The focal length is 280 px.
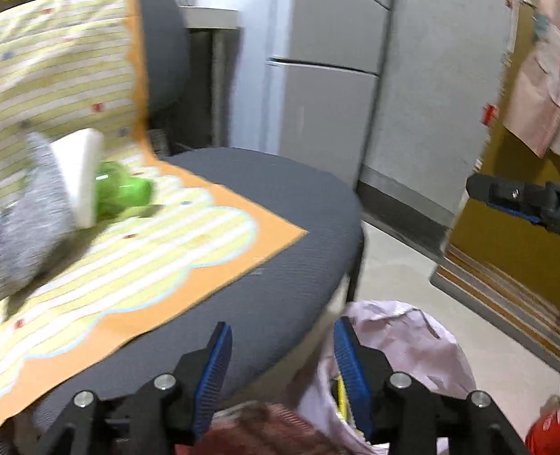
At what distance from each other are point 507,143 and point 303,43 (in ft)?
2.296

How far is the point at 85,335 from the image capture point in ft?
0.480

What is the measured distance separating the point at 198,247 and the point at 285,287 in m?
0.088

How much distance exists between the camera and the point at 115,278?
7.91 inches

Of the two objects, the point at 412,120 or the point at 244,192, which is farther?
the point at 412,120

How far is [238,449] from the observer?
0.430 feet

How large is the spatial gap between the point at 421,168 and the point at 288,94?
25.90 inches

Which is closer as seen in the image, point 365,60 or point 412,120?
point 365,60

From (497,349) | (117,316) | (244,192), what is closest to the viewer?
(117,316)

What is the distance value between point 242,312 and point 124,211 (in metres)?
0.204

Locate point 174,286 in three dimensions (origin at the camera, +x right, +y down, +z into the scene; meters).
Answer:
(-0.080, 0.044, 0.200)

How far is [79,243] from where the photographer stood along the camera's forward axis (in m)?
0.237

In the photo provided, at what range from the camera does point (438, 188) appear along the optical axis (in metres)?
0.964

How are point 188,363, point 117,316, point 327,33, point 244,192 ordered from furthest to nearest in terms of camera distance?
1. point 327,33
2. point 244,192
3. point 117,316
4. point 188,363

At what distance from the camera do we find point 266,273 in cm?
22.2

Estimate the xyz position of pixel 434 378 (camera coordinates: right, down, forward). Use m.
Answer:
(0.287, 0.267, 0.404)

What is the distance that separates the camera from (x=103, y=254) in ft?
0.744

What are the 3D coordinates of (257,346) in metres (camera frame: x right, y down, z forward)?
(-0.015, 0.080, 0.178)

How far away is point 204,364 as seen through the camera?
83 millimetres

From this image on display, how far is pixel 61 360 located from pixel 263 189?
27.3 cm

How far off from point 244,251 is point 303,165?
0.651 ft

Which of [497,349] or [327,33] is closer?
[327,33]

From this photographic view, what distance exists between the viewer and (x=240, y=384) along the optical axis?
163mm
